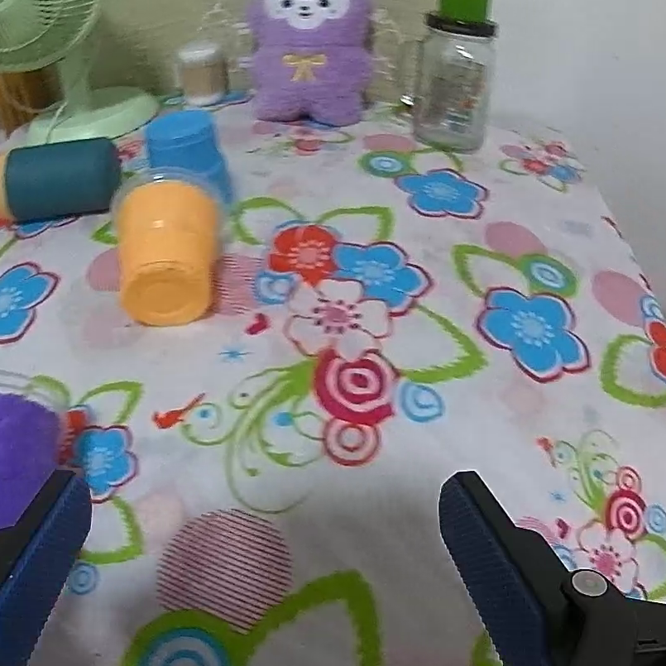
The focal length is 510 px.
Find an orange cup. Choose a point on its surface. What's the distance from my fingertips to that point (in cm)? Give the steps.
Where the fingertips would meet: at (268, 482), depth ≈ 12.9 cm
Orange cup: at (165, 213), depth ≈ 29.3 cm
Forward = object depth - fingertip depth = 29.3 - 12.9 = 16.4 cm
Right of the fingertips ≈ -6.0 cm
Down from the fingertips ≈ -11.2 cm
Total distance = sqrt(forward^2 + right^2 + down^2) = sqrt(16.4^2 + (-6.0)^2 + (-11.2)^2) = 20.7 cm
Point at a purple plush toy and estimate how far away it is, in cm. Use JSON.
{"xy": [311, 68], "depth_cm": 47.9}
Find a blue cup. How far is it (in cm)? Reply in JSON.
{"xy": [183, 139], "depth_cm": 33.3}
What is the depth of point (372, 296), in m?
0.322
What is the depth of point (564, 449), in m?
0.233
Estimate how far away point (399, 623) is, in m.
0.183
